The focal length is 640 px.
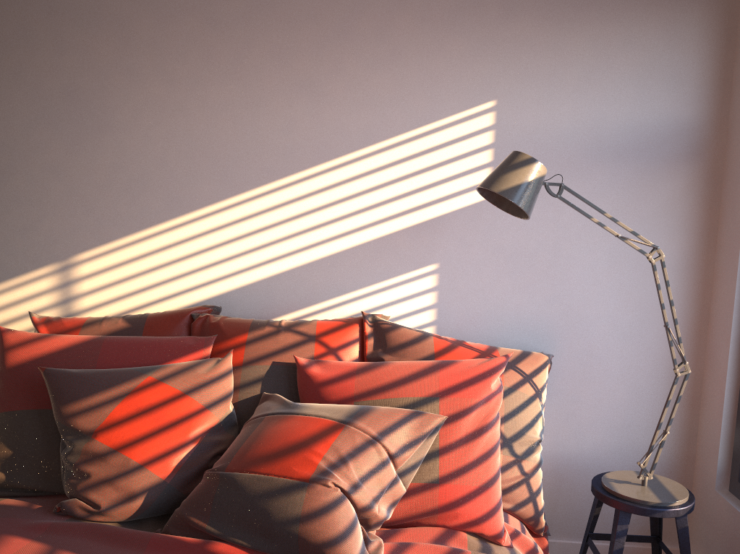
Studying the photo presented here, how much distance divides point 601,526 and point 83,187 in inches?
102

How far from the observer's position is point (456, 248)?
2.59 metres

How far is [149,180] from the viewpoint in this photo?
2.67 m

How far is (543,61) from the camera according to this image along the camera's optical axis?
8.24ft

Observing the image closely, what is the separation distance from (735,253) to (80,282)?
2598 mm

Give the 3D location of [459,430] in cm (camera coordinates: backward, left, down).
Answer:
(-192, -27, 47)

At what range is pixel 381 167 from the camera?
8.50 feet

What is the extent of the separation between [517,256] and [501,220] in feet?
0.52

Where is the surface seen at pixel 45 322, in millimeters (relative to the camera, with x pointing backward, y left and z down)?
(-2529, 1283, 181)

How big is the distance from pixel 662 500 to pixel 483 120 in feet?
4.98

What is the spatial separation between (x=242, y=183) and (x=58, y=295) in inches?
37.0

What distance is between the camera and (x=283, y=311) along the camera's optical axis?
2.67 meters

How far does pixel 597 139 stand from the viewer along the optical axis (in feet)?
8.25

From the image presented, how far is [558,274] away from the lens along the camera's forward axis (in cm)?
256

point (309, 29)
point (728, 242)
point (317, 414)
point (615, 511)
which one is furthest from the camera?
point (309, 29)

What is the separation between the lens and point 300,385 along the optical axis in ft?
7.12

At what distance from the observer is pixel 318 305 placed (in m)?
2.65

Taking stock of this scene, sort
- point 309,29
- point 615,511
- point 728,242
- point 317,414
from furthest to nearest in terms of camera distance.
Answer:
1. point 309,29
2. point 728,242
3. point 615,511
4. point 317,414

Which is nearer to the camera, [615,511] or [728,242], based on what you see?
[615,511]

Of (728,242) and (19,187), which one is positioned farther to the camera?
(19,187)

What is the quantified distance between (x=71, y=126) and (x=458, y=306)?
1.76m

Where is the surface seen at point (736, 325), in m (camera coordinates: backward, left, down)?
(-2.33, -1.34, 0.18)

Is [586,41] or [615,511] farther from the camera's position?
[586,41]
